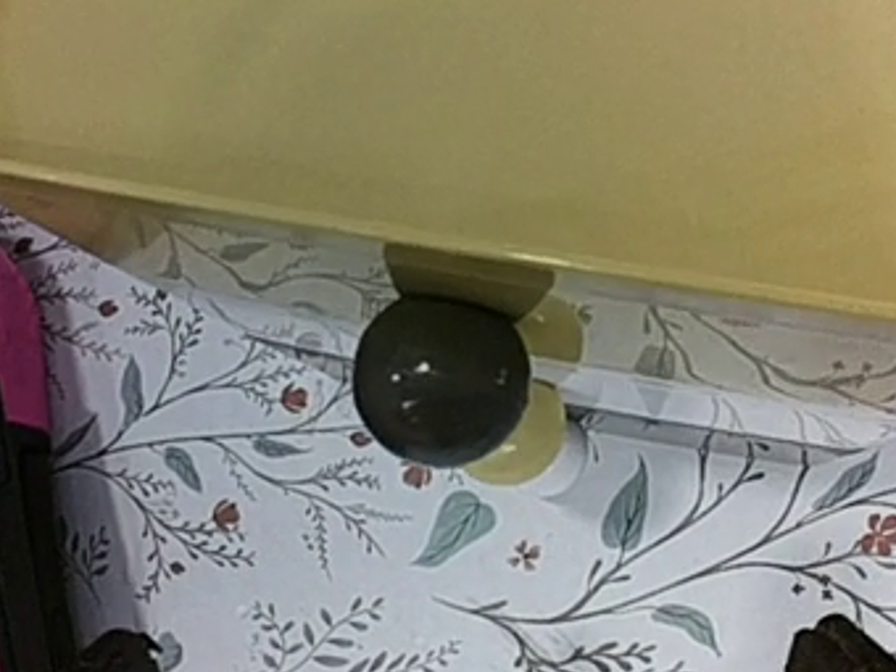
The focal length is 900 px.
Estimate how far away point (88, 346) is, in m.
0.359
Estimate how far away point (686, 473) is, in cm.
29.6
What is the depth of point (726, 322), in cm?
11.3
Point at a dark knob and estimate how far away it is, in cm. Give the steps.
Position in the image: (438, 367)
Edges: (353, 370), (528, 395)
Apparent span = √((528 − 353)² + (395 − 370)²) = 177 px
True span ≈ 2.7 cm
Depth = focal length × true span / apparent span = 900 × 2.7 / 177 = 13.7 cm
